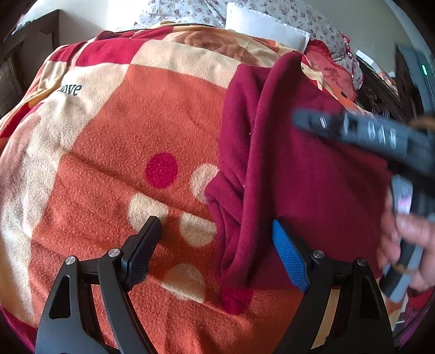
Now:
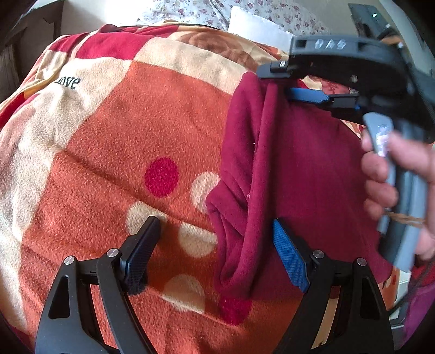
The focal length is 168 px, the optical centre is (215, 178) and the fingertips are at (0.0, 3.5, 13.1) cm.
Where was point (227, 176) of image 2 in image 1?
[225, 167]
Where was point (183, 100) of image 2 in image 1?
[180, 98]
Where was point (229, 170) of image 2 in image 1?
[226, 161]
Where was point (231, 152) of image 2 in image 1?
[227, 144]
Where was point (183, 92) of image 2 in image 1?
[180, 90]
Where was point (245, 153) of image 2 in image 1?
[241, 144]
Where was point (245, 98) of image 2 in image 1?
[240, 90]
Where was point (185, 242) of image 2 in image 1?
[186, 233]
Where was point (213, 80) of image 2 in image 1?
[208, 76]
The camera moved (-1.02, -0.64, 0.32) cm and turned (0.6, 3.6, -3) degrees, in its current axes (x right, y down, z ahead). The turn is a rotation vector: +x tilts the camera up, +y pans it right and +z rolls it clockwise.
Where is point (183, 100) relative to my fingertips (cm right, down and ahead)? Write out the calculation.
Match in image 1: (180, 98)
Lens distortion: large, but it has little effect on this depth
Corrected for the turn = (180, 98) rotated by (-0.6, -3.6, 3) degrees = (173, 97)
Parallax in x = 173 - 183 = -10 px
Pixels from centre = 173 - 215 = -42 px
Depth = (focal length * move right - pixels from centre * move ahead) / parallax = (168 * (-1.02) - (-42) * 0.32) / (-10) = (-171.36 - (-13.44)) / (-10) = -157.92 / (-10) = 15.8 cm
Right of the camera ~ -3.3 cm
Down from the camera ~ -8.0 cm
From the fingertips = (right, down, depth) - fingertips = (-3.3, -8.0, 15.8) - (0.0, 3.5, 13.1) = (-3.3, -11.5, 2.7) cm
Would the fingertips close on that exact spot? no
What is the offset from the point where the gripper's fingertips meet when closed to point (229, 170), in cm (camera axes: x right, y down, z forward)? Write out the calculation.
Match in image 1: (226, 161)
Lens distortion: small
Corrected for the turn = (226, 161) rotated by (-0.6, -3.6, 3) degrees = (216, 163)
Parallax in x = 216 - 229 = -13 px
Pixels from centre = 216 - 215 = 1 px
Depth = (focal length * move right - pixels from centre * move ahead) / parallax = (168 * (-1.02) - 1 * 0.32) / (-13) = (-171.36 - 0.32) / (-13) = -171.68 / (-13) = 13.2 cm
Right of the camera = (x - centre x) * depth / focal length = (229 - 215) * 13.2 / 168 = 1.1 cm
Down from the camera = (y - centre y) * depth / focal length = (170 - 178) * 13.2 / 168 = -0.6 cm
From the fingertips = (right, down, depth) - fingertips = (1.1, -0.6, 13.2) - (0.0, 3.5, 13.1) = (1.1, -4.1, 0.1) cm
Would the fingertips close on that exact spot? no
